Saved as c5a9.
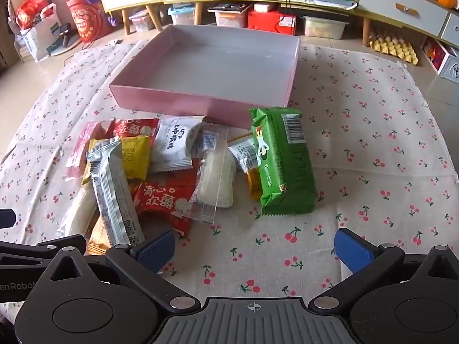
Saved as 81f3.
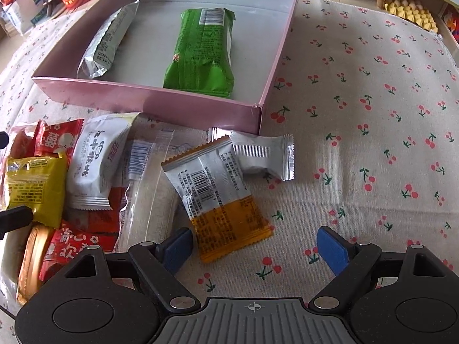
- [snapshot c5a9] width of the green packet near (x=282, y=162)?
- Looks like 53 millimetres.
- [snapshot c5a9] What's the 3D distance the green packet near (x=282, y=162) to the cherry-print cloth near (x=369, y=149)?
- approx 147 millimetres
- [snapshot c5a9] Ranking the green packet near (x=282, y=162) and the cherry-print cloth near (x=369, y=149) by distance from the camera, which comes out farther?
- I'd go with the cherry-print cloth.
